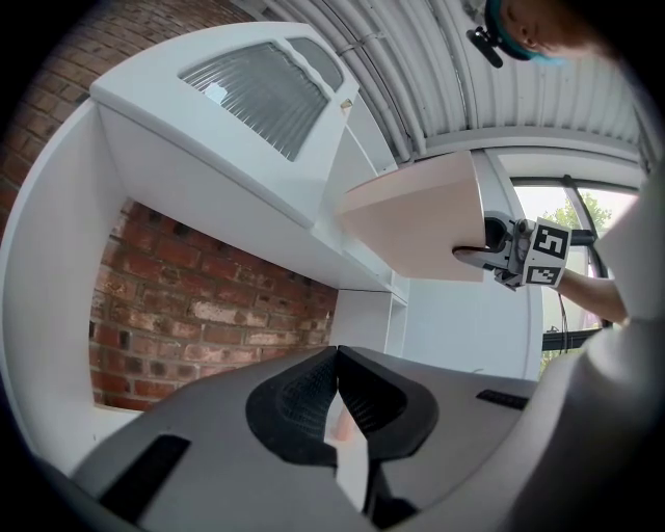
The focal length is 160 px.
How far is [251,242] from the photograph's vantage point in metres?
0.299

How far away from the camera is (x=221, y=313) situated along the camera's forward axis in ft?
1.195

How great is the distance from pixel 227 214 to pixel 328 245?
0.163 metres

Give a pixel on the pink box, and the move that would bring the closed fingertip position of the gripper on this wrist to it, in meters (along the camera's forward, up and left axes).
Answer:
(421, 213), offset (0.080, 0.125, -0.108)

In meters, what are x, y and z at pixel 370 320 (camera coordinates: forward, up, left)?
(0.526, -0.188, -0.123)

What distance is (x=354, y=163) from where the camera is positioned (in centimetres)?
41.4

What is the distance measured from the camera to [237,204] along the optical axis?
0.169m

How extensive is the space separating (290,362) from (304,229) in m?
0.166

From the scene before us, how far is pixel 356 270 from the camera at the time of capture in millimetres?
349

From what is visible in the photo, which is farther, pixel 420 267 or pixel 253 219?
pixel 420 267

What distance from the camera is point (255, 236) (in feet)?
0.863

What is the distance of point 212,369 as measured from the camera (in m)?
0.320

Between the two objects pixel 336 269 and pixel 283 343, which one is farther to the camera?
pixel 283 343

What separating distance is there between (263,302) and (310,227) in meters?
0.370

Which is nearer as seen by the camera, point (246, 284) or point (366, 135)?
point (246, 284)

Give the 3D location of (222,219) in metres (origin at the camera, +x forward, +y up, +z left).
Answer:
(0.217, 0.076, 0.182)

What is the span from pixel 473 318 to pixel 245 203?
1.200 metres

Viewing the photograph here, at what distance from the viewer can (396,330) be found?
2.298 feet
